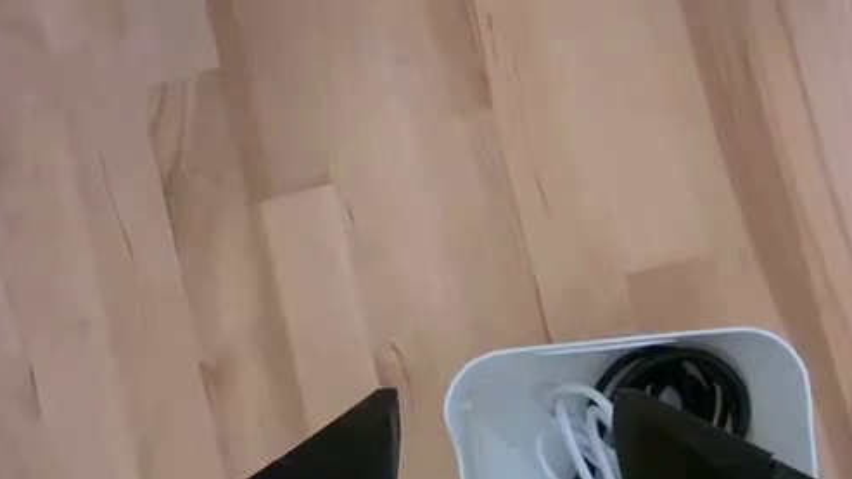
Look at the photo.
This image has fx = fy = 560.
<question>Along the approach axis only, how far from the fingertips to the white bin located at (496, 415)?
[A] 15.5 cm [B] 32.8 cm [C] 3.5 cm [D] 7.3 cm</question>
<answer>A</answer>
